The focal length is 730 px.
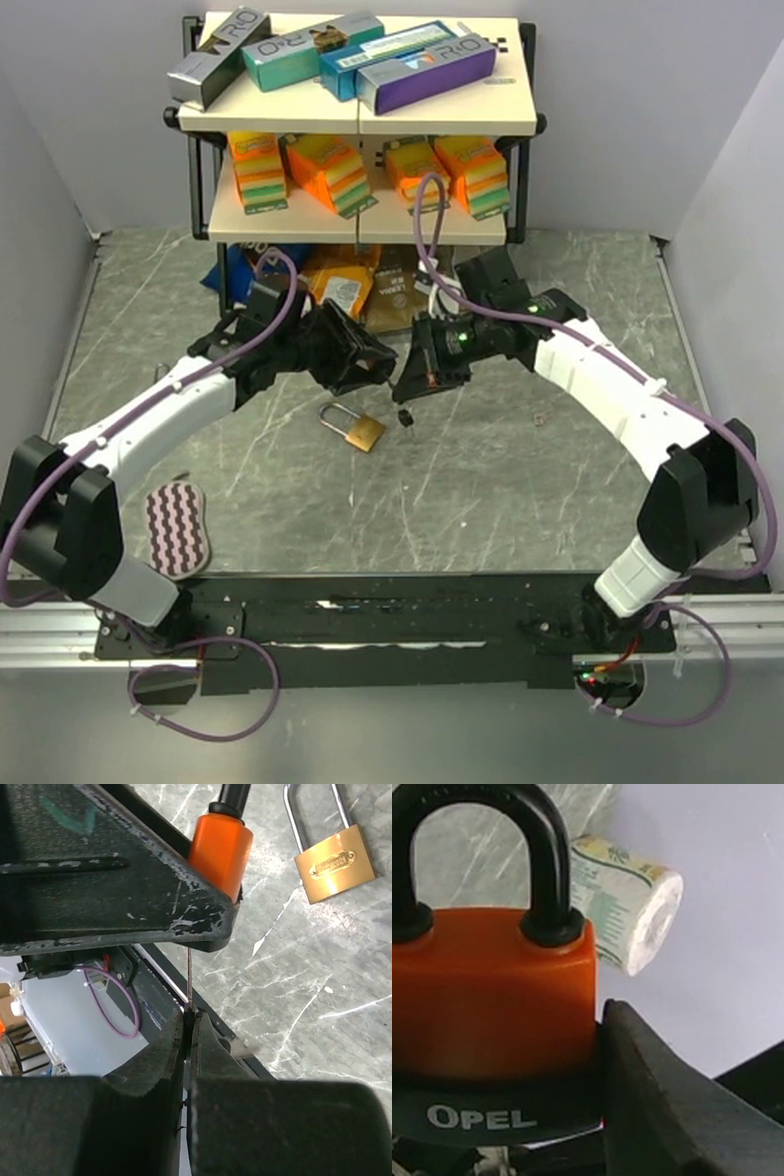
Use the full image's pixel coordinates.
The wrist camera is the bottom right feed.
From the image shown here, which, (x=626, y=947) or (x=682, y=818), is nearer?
(x=626, y=947)

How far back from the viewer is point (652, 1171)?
0.088 m

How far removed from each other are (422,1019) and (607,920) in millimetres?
497

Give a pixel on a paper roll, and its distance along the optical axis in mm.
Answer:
(633, 898), 608 mm

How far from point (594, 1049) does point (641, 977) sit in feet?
2.145

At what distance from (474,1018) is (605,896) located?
0.499m

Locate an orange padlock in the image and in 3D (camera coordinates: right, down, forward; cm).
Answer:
(480, 994), at (-1.8, 0.2, 12.1)

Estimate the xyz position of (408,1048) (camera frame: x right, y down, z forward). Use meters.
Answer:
(-0.031, 0.012, 0.126)

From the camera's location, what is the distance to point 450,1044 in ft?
0.410

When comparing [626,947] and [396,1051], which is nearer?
[396,1051]

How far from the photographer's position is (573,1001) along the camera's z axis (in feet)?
0.408

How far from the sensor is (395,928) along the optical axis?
12.0cm

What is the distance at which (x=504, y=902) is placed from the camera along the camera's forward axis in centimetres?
58.6

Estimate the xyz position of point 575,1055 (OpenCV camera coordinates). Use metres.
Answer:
(-0.002, 0.013, 0.130)

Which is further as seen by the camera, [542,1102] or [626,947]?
[626,947]

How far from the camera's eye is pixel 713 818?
2.326 feet

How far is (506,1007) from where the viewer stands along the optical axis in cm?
12.2

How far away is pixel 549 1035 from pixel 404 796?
0.047 meters

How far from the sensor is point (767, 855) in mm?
699
